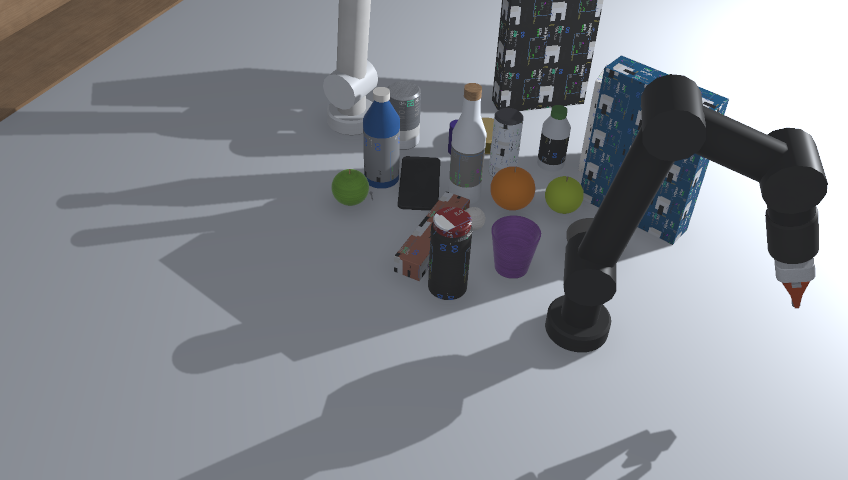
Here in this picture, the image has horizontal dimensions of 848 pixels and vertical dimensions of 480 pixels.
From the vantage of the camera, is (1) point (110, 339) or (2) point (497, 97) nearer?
(1) point (110, 339)

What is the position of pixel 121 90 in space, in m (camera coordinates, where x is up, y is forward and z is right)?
(0.317, 1.795, -0.642)

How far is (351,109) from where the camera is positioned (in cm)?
168.0

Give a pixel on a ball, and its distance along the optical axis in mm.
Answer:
[476, 217], 1471 mm

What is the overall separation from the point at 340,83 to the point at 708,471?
0.95 metres

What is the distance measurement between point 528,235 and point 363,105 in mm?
481

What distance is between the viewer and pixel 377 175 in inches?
61.35

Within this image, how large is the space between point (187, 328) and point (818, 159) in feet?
3.03

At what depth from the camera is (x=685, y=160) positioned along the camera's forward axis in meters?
1.38

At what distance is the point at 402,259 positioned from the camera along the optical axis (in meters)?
1.39

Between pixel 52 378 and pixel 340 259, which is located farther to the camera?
pixel 340 259

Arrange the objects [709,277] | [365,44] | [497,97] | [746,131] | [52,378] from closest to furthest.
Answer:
[746,131] → [52,378] → [709,277] → [365,44] → [497,97]

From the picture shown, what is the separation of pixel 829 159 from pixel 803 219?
705 millimetres

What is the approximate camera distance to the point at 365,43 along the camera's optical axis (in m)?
1.59

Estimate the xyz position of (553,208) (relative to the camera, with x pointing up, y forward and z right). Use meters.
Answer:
(0.057, 1.520, 0.233)

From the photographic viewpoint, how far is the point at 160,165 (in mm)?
1609

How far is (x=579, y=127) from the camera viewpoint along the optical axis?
5.736 ft

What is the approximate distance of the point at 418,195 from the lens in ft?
5.10
